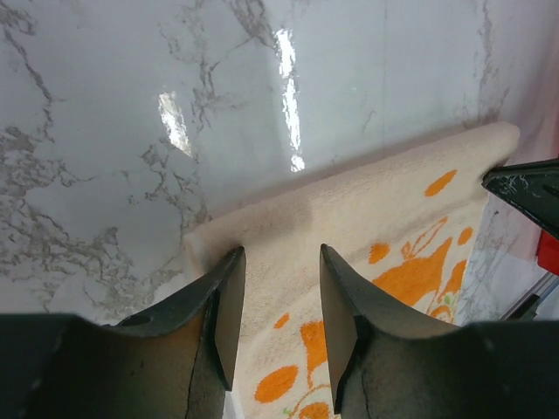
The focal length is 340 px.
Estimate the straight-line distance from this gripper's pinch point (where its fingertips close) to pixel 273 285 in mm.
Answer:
31

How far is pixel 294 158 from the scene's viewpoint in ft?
0.528

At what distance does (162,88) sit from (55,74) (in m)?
0.031

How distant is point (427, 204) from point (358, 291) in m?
0.156

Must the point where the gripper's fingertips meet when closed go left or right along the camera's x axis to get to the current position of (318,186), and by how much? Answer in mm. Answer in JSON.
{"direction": "right", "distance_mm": 18}

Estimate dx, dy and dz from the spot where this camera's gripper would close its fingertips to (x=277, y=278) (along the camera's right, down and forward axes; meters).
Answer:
(-0.002, 0.015, 0.024)

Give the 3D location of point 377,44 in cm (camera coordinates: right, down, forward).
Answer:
(4.5, -8.1, 16.4)

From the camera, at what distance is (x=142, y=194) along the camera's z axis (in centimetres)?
12.6

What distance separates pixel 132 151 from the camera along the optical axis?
11.9 cm

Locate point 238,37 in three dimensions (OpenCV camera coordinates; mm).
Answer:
(-17, -63, 125)

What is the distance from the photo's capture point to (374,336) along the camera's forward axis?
6.2 cm

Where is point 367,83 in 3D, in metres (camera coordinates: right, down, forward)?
(0.041, -0.063, 0.170)

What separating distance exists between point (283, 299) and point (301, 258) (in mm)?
25

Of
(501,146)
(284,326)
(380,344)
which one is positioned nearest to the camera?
(380,344)

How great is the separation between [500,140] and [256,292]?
20.7 centimetres

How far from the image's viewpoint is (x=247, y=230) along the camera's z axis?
0.497 feet

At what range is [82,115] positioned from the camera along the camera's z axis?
0.106m

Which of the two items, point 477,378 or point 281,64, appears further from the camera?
point 281,64

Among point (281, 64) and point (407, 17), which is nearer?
point (281, 64)

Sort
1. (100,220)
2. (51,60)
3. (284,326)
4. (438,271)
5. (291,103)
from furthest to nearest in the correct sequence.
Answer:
(438,271) > (284,326) > (291,103) > (100,220) > (51,60)

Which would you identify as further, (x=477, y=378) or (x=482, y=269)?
(x=482, y=269)

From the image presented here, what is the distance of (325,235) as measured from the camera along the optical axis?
0.599 feet

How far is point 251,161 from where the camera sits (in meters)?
0.148

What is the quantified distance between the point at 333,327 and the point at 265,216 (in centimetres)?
6.3

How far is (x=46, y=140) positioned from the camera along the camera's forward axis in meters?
0.103

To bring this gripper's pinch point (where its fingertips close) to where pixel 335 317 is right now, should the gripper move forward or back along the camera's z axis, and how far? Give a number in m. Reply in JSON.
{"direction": "back", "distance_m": 0.046}

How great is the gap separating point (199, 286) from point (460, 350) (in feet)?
0.248
